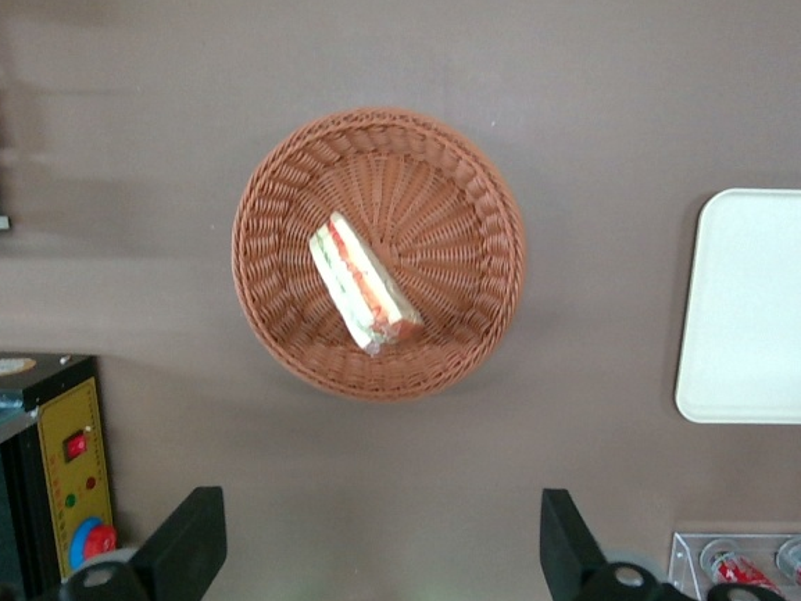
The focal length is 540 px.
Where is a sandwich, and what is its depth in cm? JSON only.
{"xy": [363, 282], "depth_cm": 50.4}
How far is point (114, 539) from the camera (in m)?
0.656
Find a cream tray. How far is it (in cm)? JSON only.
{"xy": [785, 306], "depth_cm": 59.9}
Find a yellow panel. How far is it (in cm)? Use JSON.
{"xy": [63, 469], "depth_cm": 56.1}
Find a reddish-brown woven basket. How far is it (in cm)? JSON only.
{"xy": [451, 218], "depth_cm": 57.1}
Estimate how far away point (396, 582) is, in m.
0.686
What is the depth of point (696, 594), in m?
0.645
